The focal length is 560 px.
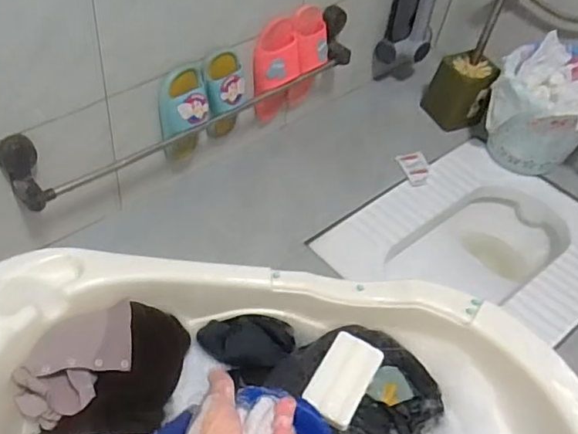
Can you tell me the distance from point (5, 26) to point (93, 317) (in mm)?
432

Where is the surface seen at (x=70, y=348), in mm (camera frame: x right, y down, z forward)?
(-285, 172, 691)

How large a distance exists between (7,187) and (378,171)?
2.573 feet

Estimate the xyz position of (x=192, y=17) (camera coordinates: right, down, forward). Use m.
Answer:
(-0.177, -0.361, 1.011)

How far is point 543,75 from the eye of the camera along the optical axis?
1304mm

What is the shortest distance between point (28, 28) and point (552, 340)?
3.395 feet

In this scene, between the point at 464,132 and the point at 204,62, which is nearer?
the point at 204,62

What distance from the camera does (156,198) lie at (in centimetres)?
113.1

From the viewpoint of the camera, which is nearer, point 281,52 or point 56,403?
point 56,403

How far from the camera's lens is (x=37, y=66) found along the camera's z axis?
81.7 cm

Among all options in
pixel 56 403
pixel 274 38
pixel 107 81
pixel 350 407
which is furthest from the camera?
pixel 274 38

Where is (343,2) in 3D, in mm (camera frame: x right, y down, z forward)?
(124, -517, 1405)

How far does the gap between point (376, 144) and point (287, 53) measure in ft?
1.054

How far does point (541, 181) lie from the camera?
1.317 metres

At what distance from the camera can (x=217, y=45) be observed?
107.7cm

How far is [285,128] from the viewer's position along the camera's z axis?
51.33 inches

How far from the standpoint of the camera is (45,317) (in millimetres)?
699

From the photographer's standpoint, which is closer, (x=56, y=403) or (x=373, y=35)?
(x=56, y=403)

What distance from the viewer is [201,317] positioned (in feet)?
2.631

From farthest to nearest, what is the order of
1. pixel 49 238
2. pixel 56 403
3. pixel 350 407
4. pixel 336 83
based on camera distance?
pixel 336 83 → pixel 49 238 → pixel 350 407 → pixel 56 403

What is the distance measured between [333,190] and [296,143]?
14.5 cm

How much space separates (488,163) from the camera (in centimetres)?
136.0

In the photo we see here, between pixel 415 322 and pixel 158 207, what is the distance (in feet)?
1.809
